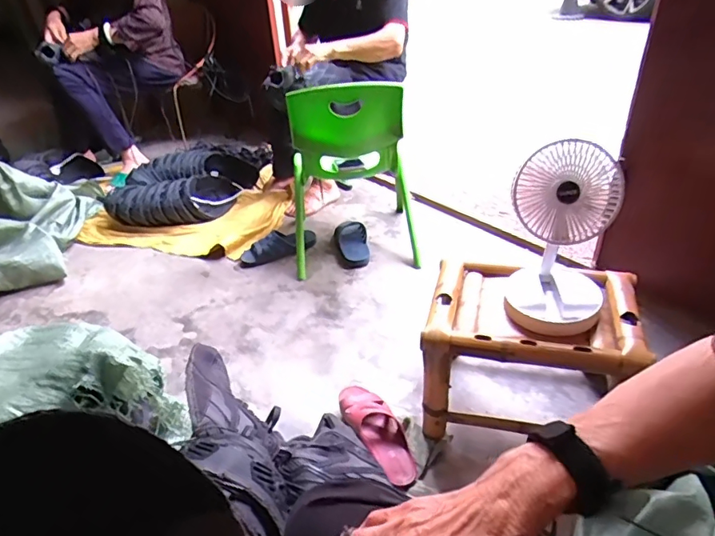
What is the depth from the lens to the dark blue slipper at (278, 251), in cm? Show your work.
Edge pixels: (239, 259), (315, 234)
Actual size across the line of sight ≈ 24.6 cm
Size in pixels = sqrt((315 - 239)^2 + (259 - 234)^2) = 80 px
Focal length ≈ 500 px
Depth = focal length * actual size / size in pixels = 500 * 24.6 / 80 = 153.8 cm
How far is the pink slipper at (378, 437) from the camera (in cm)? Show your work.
Edge pixels: (344, 388), (415, 481)
Actual size across the line of sight ≈ 22.5 cm
Size in pixels = sqrt((415 - 344)^2 + (481 - 388)^2) = 117 px
Depth = focal length * actual size / size in pixels = 500 * 22.5 / 117 = 96.2 cm
